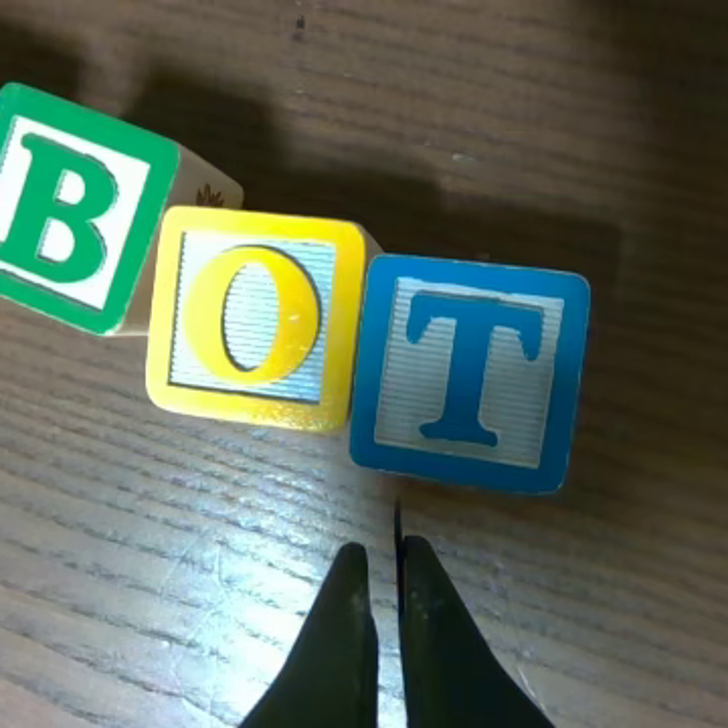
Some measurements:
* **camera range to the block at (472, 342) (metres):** 0.089
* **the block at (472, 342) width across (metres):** 0.029
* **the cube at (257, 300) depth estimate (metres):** 0.093
